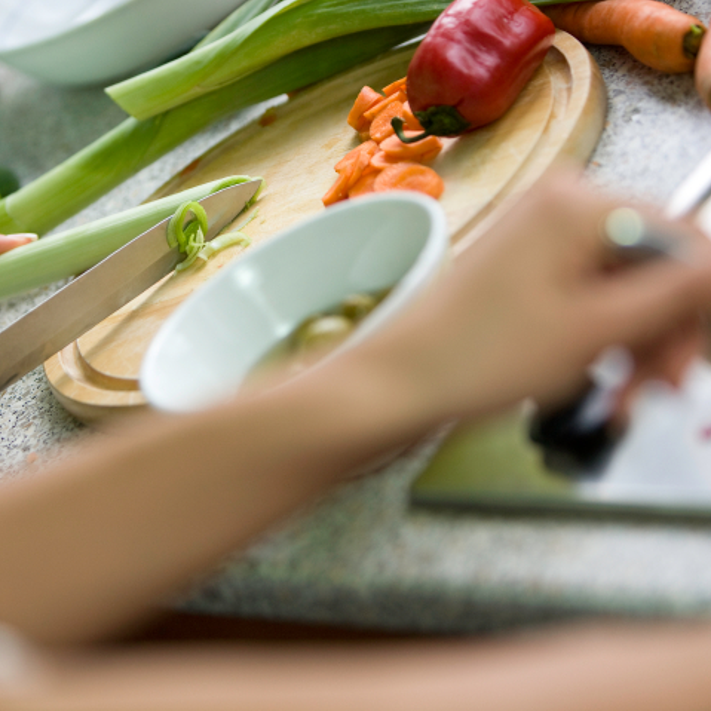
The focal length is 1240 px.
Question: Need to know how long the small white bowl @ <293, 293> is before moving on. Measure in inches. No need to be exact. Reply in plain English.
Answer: The length of the small white bowl @ <293, 293> is about 6 in.

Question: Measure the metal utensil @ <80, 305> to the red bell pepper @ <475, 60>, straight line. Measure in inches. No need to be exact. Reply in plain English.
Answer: The vector from the metal utensil @ <80, 305> to the red bell pepper @ <475, 60> has a length of 9 in.

